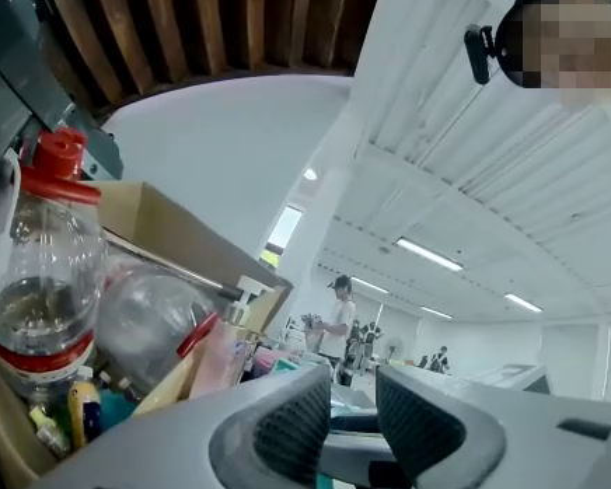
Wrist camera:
depth reading for the spot at pixel (x=241, y=88) - 1.4 m.
camera depth of the spot at pixel (x=493, y=101) - 1.0 m.
distance from camera to the spot at pixel (x=440, y=217) - 2.4 m.
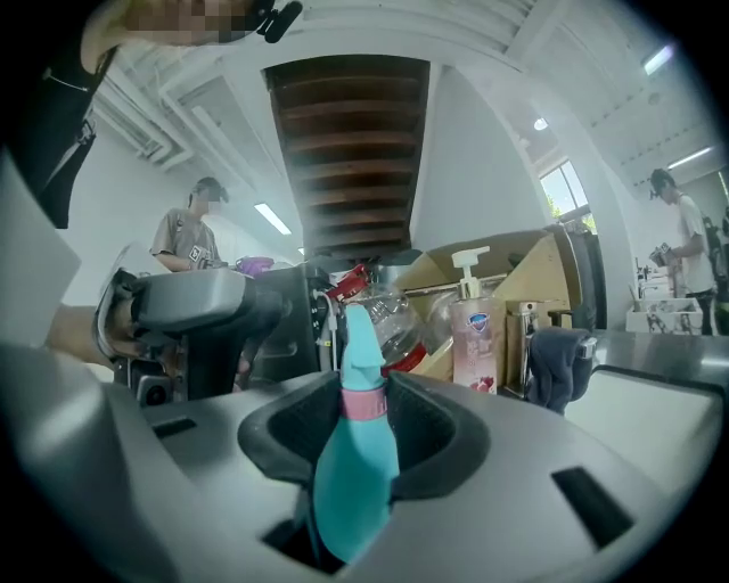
depth reading for the spot at pixel (x=398, y=306) - 0.5 m.
camera depth of the spot at pixel (x=379, y=264) - 1.4 m.
distance from camera to the spot at pixel (x=235, y=179) - 1.5 m.
